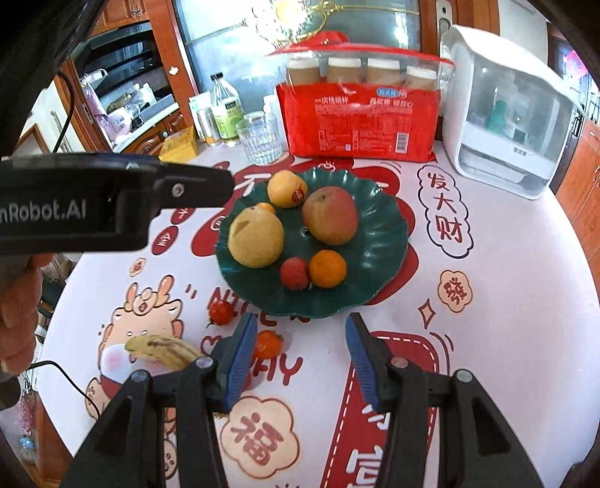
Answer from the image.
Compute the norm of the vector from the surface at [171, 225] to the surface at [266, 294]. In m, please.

0.248m

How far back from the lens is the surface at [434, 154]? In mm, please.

387mm

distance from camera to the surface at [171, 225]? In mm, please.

360mm

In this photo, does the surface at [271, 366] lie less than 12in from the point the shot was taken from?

Yes

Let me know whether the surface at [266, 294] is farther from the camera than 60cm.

No

